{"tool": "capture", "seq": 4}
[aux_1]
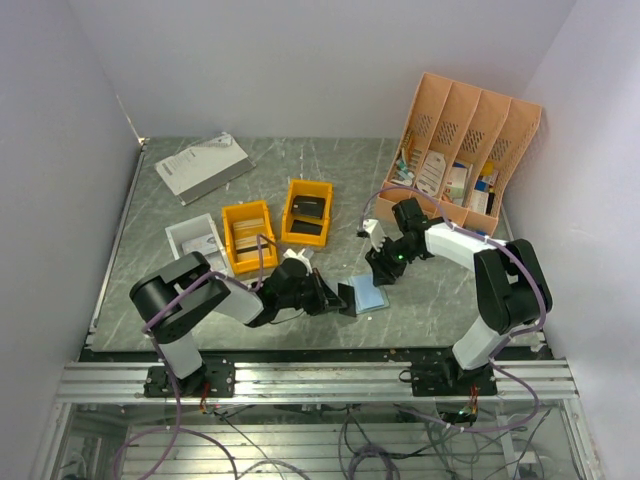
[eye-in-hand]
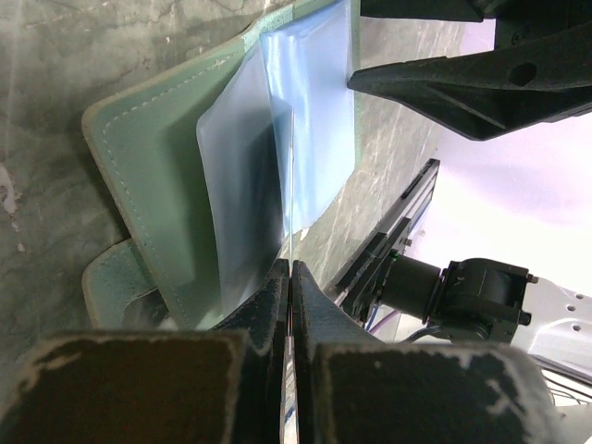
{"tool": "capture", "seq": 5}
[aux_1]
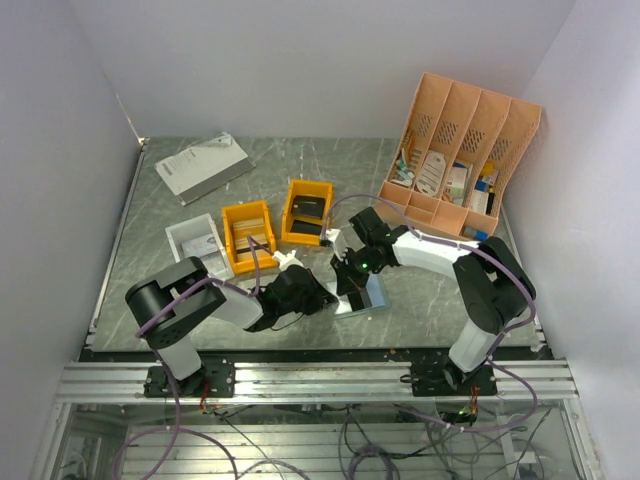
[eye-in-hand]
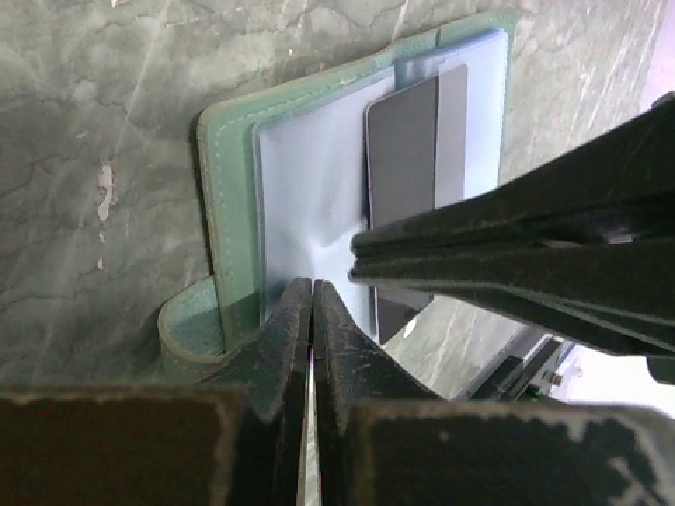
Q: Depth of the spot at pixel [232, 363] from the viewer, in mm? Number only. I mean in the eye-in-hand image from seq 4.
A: 35
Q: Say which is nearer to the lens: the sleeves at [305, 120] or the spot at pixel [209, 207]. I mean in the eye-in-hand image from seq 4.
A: spot at pixel [209, 207]
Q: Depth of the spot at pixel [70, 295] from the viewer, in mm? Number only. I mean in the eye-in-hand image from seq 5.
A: 103
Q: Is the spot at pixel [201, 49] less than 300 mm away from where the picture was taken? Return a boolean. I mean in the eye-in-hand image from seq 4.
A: true
